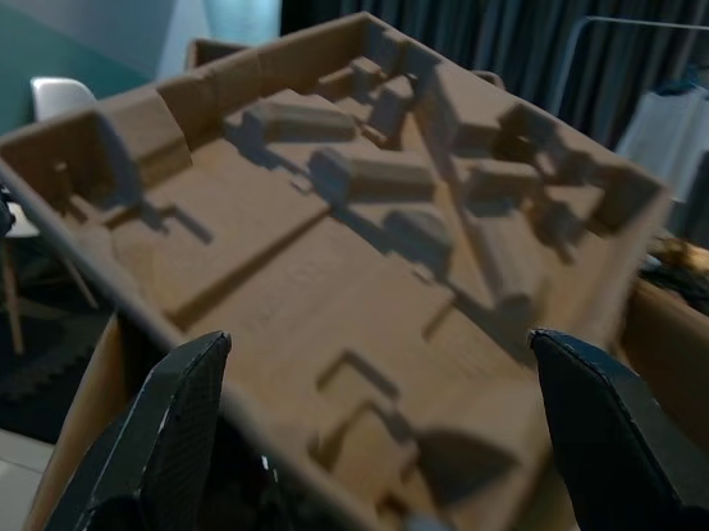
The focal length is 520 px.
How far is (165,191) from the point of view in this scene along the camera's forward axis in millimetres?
295

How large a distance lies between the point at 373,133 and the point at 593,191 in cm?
15.8

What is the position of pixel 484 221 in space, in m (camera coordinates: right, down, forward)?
(0.081, -0.027, 0.329)

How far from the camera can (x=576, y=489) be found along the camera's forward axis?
0.09 m

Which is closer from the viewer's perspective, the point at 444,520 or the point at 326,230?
the point at 444,520

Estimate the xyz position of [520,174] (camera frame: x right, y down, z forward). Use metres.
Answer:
(0.104, -0.057, 0.329)

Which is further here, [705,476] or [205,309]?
[205,309]

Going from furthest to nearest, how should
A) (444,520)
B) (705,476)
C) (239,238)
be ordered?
(239,238)
(444,520)
(705,476)

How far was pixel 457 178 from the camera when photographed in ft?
1.15

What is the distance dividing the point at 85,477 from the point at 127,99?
272 millimetres

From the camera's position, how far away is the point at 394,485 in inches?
9.07

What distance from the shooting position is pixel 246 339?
9.86 inches

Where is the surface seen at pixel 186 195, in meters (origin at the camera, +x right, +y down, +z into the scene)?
(-0.097, -0.041, 0.297)

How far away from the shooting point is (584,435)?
86 mm

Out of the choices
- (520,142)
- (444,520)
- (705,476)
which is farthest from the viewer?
(520,142)

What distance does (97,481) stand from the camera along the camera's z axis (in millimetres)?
64

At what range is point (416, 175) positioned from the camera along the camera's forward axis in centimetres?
33.2

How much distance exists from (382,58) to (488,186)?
16.5 cm

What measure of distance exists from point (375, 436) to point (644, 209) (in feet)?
0.79

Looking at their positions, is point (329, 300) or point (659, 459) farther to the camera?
point (329, 300)

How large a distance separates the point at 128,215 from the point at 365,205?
139 millimetres

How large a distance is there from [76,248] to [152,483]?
171 millimetres

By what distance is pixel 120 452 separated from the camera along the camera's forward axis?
0.224ft
